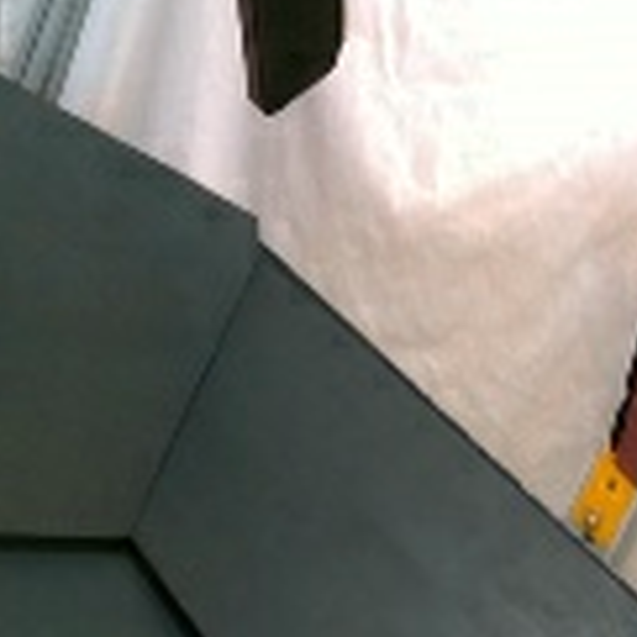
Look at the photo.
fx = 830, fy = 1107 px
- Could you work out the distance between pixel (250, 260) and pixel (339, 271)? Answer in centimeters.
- about 9.6 cm
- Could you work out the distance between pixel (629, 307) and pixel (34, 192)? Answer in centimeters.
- about 40.6 cm
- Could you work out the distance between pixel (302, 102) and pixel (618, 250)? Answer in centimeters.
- about 33.0 cm
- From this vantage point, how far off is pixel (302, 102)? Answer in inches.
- about 31.3 in
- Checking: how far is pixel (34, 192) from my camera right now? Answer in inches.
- about 20.2 in
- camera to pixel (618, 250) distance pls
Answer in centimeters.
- about 59.1 cm
